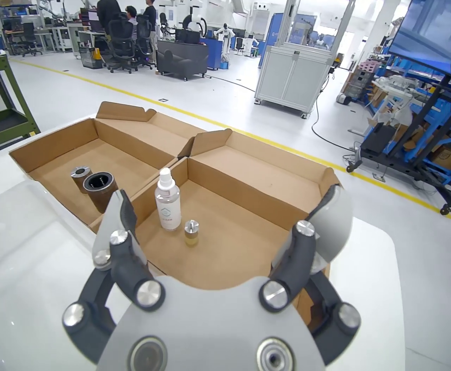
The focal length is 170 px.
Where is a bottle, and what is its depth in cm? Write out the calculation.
Pixel: (168, 204)
Edges: (155, 199), (179, 198)
Apparent span = sqrt((179 - 155)**2 + (199 - 198)**2) = 24 px
True span ~ 3.9 cm
Depth = focal length * true span / apparent span = 170 * 3.9 / 24 = 27.6 cm
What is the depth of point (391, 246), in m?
0.356
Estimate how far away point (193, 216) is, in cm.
35.5
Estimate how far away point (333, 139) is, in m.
2.112
